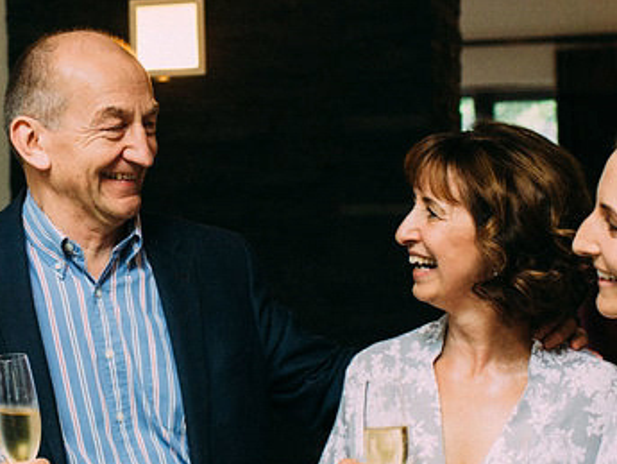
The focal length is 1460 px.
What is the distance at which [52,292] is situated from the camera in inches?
93.7

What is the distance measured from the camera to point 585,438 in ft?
7.01

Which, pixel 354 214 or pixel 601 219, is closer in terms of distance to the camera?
pixel 601 219

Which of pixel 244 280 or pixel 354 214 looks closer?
pixel 244 280

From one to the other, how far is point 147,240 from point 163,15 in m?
2.79

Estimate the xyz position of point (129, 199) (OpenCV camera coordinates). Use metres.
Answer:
(-0.29, -0.05, 2.37)

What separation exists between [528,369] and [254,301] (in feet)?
1.78

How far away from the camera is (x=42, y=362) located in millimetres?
2287

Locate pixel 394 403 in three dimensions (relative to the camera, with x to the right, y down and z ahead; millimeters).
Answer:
(124, 254, 2209)

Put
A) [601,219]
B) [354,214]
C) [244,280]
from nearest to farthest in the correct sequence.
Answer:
1. [601,219]
2. [244,280]
3. [354,214]

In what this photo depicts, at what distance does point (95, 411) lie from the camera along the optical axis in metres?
2.31

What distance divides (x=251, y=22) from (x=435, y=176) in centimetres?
397

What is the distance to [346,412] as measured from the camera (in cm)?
227

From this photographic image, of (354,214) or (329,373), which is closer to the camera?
(329,373)

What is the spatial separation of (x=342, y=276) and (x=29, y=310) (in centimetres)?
376

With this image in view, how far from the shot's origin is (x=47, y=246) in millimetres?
2404

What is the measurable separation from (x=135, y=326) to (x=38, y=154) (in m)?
0.33

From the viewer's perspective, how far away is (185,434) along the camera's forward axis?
92.9 inches

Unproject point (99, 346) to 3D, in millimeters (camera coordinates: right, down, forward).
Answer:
(-339, 186, 2352)

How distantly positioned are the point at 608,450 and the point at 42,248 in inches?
38.0

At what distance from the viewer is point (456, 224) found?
216cm

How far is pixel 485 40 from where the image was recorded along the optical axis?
11.4 meters

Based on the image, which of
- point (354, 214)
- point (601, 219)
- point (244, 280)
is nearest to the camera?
point (601, 219)
